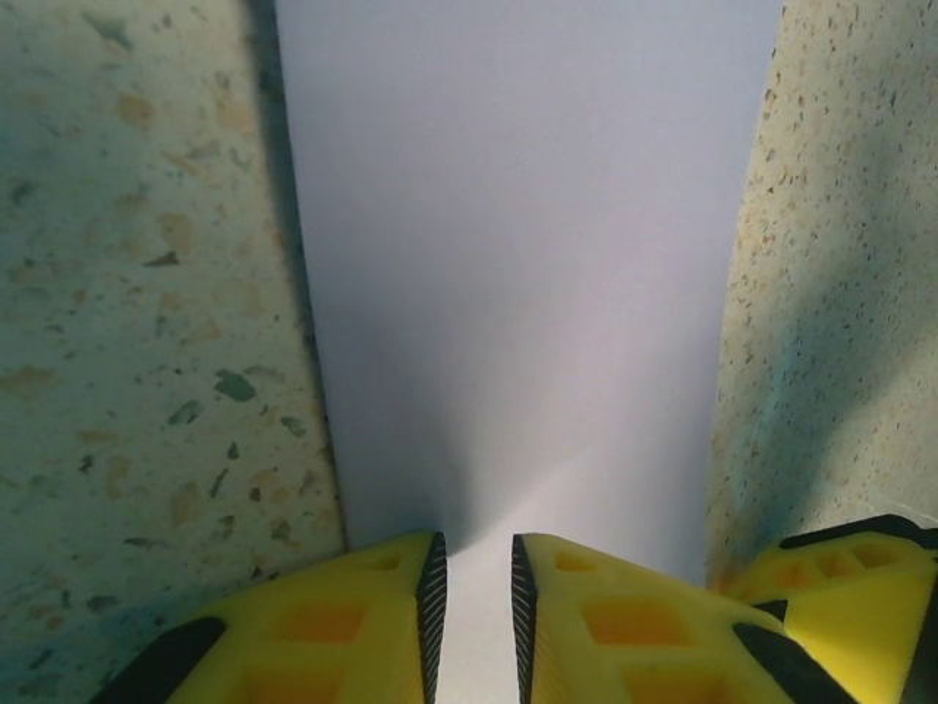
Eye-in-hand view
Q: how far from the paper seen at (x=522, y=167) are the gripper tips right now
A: 6.2 cm
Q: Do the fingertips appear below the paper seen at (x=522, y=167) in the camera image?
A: yes
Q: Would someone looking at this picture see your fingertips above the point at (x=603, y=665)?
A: yes
